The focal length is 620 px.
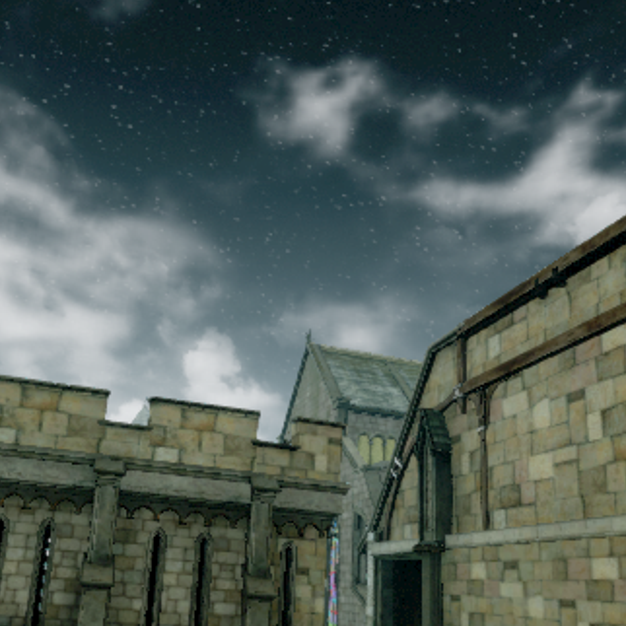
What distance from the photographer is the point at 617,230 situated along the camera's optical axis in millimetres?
14094

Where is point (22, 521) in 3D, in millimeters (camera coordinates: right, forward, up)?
(-6106, 11868, -4369)

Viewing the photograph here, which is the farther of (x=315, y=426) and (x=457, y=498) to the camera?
(x=457, y=498)

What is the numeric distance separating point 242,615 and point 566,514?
24.0 ft

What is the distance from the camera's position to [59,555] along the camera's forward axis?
11.9m

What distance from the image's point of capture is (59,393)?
13.1 meters

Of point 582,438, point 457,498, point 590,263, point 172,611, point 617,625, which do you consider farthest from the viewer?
point 457,498

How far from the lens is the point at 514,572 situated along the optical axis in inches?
550

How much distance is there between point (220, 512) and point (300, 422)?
293 cm

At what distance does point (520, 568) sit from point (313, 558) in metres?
4.61

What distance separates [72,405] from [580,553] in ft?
36.1

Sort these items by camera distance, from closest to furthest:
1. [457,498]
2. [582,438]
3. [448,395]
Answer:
1. [582,438]
2. [457,498]
3. [448,395]

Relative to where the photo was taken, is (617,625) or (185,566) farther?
(185,566)

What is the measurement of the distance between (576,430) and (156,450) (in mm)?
9130

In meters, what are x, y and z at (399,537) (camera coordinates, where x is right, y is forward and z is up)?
(2.76, 19.50, -7.30)

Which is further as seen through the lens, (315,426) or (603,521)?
(315,426)

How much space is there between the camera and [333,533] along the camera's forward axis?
36120 millimetres

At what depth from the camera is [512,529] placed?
47.5 ft

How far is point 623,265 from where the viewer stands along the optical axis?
13977 mm

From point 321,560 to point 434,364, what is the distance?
8.07 metres

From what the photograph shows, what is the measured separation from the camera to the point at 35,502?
39.8ft

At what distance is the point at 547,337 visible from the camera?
1552 centimetres

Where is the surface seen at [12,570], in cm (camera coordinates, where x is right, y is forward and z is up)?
(-617, 1141, -527)
